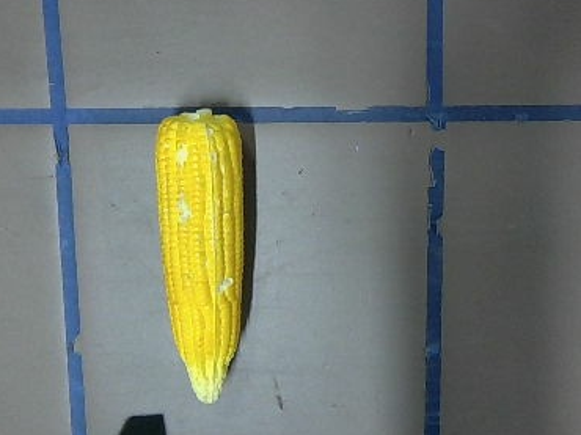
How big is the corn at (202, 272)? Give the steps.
Physical span ≈ 18.9 cm
Edge pixels: (196, 112), (207, 402)
Span in the image = sqrt((207 - 196)^2 + (402 - 112)^2) = 290 px
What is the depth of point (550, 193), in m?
0.462
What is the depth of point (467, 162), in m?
0.460
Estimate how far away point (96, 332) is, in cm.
48.8
